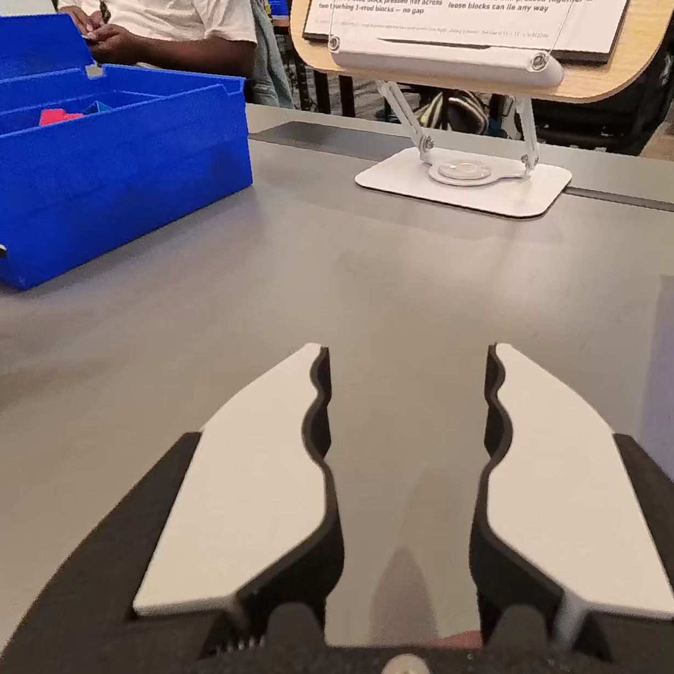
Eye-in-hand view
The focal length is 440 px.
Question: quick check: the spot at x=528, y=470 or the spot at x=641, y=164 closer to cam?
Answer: the spot at x=528, y=470

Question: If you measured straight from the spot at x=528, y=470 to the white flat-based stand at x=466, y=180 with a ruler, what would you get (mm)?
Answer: about 483 mm

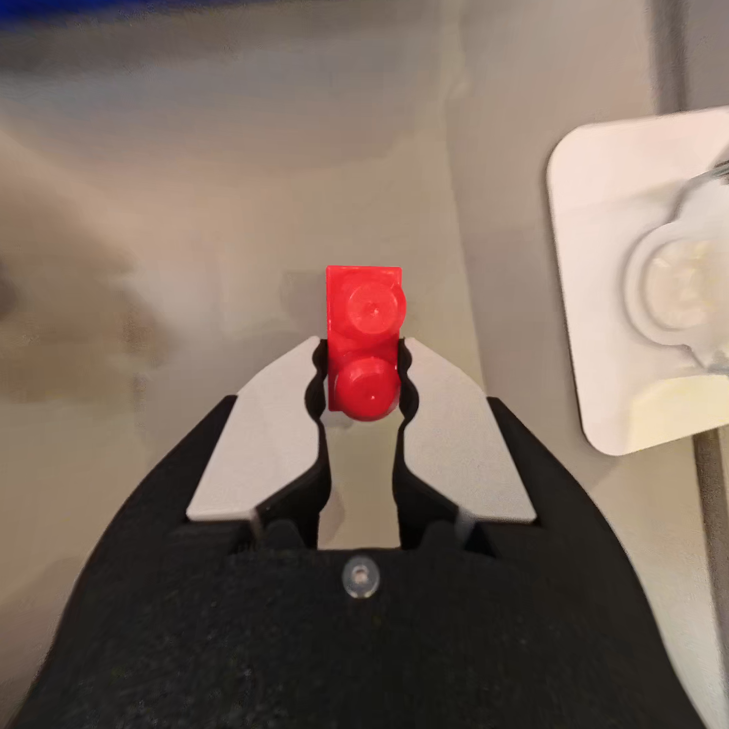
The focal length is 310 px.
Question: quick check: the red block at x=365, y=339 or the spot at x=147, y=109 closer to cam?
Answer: the red block at x=365, y=339

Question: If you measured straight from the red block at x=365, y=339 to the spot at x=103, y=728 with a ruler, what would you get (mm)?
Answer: about 101 mm

